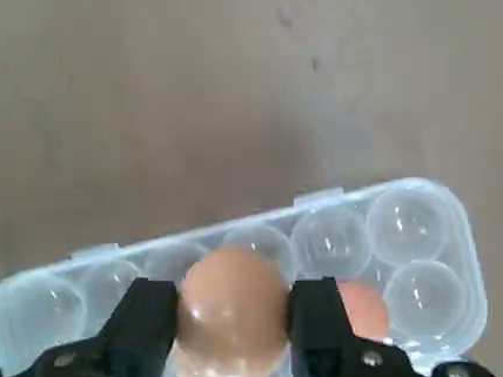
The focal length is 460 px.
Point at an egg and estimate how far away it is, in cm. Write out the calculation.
Pixel: (230, 343)
Edge pixels: (178, 317), (285, 320)
Apparent size = sqrt((285 - 178)**2 + (320 - 317)**2) = 107 px
True size ~ 3.1 cm
Depth = focal length * true size / apparent size = 460 * 3.1 / 107 = 13.3 cm
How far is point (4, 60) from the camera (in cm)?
31.5
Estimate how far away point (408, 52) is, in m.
0.297
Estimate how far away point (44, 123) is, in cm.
31.6
